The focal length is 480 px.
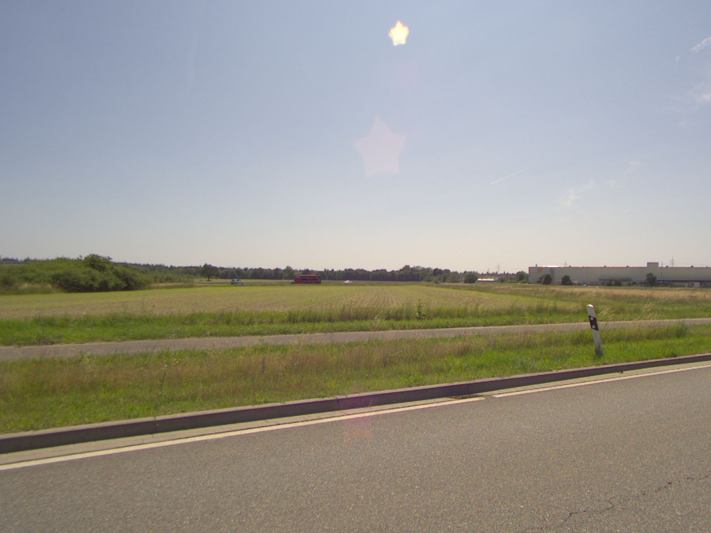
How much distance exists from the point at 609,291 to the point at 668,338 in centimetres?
3538

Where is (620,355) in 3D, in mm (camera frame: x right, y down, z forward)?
(4999, 1616, 8599)

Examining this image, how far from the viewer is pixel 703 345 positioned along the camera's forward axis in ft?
32.8

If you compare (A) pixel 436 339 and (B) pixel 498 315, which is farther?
(B) pixel 498 315

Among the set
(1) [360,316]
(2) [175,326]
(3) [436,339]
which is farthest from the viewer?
(1) [360,316]

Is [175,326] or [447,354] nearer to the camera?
[447,354]

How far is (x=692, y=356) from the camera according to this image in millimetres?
9333

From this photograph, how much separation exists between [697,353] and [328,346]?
7.77 metres

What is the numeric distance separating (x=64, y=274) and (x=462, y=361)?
65.6m

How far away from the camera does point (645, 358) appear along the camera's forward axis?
8624mm

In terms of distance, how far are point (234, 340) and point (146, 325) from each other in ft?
9.79

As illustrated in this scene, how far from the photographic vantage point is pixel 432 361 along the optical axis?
8.02m

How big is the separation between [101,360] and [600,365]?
8746 mm

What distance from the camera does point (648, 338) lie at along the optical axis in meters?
10.8

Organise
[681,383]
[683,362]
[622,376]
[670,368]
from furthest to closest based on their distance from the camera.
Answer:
1. [683,362]
2. [670,368]
3. [622,376]
4. [681,383]

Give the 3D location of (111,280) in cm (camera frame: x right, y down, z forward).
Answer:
(-3448, 197, 7002)

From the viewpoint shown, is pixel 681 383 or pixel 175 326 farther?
pixel 175 326

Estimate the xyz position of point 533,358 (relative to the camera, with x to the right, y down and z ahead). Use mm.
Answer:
(3014, 1500, 7837)

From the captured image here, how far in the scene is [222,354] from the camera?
9.30 meters

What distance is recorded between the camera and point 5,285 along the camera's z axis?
53.0 m

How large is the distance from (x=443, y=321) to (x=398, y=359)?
7.25 meters

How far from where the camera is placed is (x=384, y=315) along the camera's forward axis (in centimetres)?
1617

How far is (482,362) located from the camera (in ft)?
27.1
